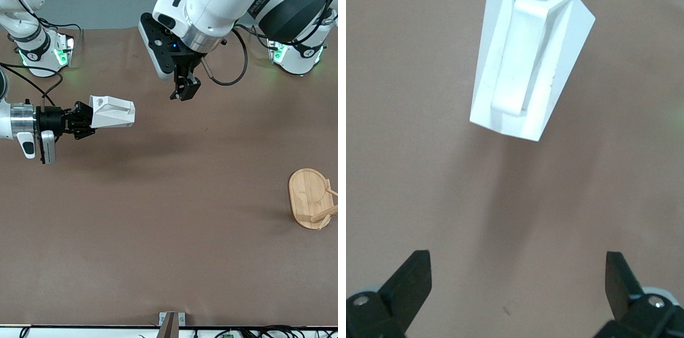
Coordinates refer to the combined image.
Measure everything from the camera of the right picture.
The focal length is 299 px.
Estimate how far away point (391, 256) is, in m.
0.534
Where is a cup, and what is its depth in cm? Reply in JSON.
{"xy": [531, 55], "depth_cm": 23.7}
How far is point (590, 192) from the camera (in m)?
0.628
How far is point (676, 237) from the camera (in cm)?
65.5
